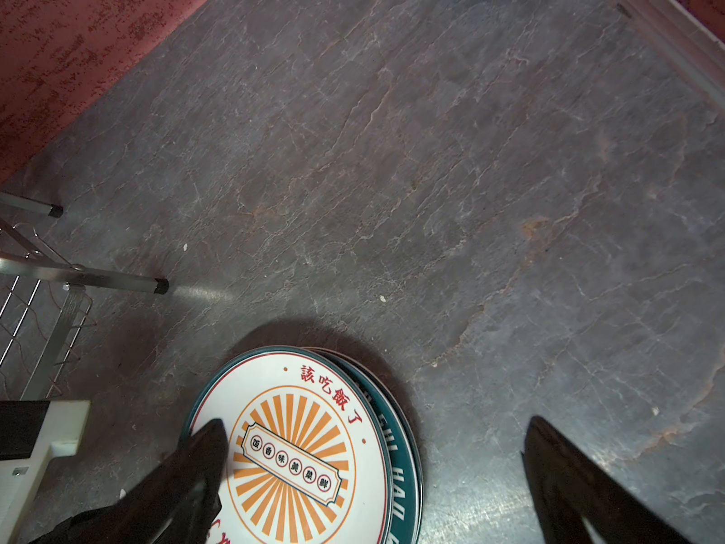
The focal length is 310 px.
Out of the spot at (253, 283) and the spot at (683, 272), the one further from the camera is the spot at (253, 283).
From the lens, the spot at (515, 199) is about 23.9 cm away.
The spot at (649, 419) is at a depth of 19.4 cm.
